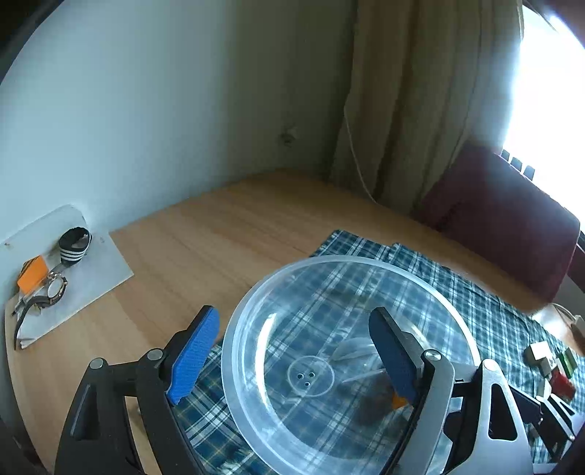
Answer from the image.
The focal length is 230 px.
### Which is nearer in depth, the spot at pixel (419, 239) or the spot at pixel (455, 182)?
The spot at pixel (419, 239).

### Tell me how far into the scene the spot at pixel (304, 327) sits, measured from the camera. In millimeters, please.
198 millimeters.

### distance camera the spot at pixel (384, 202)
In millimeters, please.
661 millimeters.

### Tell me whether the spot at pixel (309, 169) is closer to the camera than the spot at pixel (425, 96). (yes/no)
No.

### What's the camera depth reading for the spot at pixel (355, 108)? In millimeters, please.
550 millimeters.

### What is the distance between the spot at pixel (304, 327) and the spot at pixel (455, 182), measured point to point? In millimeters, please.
537 millimeters.

